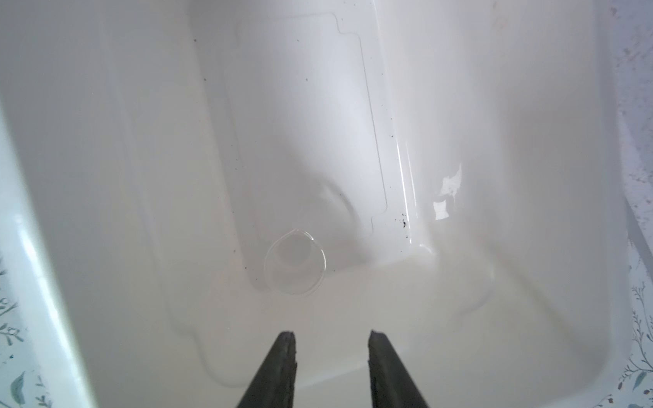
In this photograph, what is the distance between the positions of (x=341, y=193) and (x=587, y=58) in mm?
195

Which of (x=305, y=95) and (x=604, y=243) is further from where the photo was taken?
(x=305, y=95)

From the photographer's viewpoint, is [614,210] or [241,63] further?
[241,63]

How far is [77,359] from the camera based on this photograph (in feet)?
0.278

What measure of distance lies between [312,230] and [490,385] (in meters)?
0.180

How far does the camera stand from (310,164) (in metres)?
0.264

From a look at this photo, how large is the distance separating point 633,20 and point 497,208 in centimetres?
28.5

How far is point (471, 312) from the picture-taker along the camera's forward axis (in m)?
0.183

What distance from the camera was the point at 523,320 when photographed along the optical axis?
160mm

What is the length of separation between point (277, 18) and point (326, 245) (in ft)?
0.699

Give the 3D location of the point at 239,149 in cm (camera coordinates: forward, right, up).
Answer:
(25.1, -8.4, 4.9)

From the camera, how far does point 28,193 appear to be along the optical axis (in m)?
0.081

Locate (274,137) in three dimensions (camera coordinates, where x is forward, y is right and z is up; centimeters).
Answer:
(25.6, -5.1, 6.1)

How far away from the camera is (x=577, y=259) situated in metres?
0.134

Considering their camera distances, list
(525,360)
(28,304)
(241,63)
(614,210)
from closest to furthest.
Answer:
(28,304), (614,210), (525,360), (241,63)

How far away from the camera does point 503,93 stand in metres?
0.152

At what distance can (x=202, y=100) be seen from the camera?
0.242 meters
